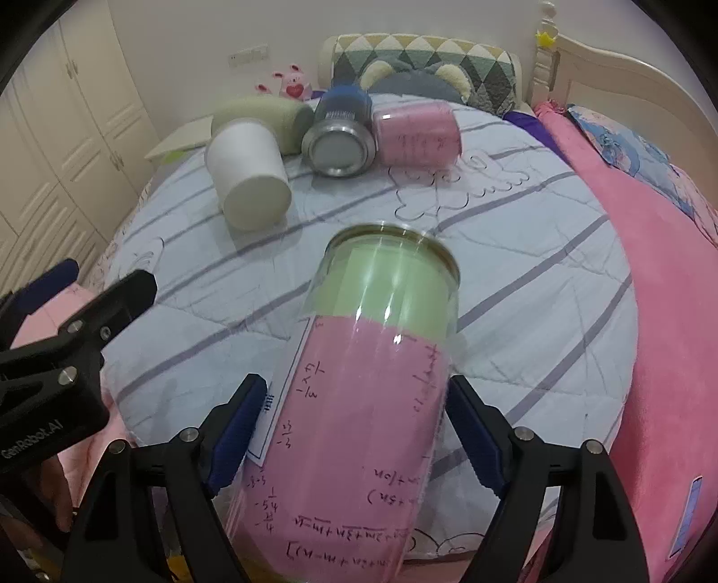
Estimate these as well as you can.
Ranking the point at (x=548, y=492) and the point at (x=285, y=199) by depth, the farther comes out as the point at (x=285, y=199).
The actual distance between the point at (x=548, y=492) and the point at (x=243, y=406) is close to 156 millimetres.
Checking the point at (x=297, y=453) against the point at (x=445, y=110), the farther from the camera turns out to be the point at (x=445, y=110).
